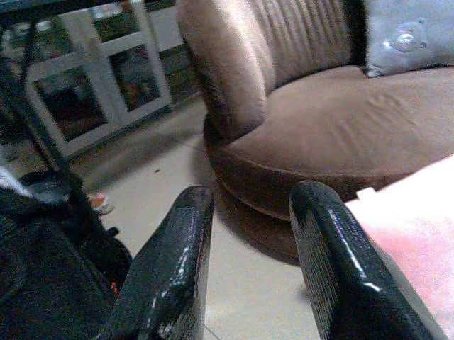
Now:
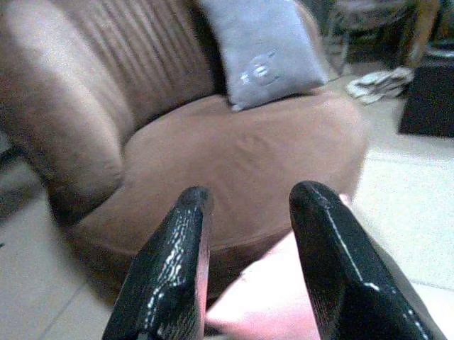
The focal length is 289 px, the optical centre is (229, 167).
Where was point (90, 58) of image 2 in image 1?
[253, 23]
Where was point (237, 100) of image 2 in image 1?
[374, 66]
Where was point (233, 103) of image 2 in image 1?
[369, 69]
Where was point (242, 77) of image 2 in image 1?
[385, 43]
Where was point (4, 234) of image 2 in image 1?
[159, 164]
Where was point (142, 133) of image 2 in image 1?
[283, 89]
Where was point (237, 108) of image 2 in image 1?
[373, 74]
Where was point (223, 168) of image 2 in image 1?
[353, 117]
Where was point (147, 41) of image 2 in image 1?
[298, 11]
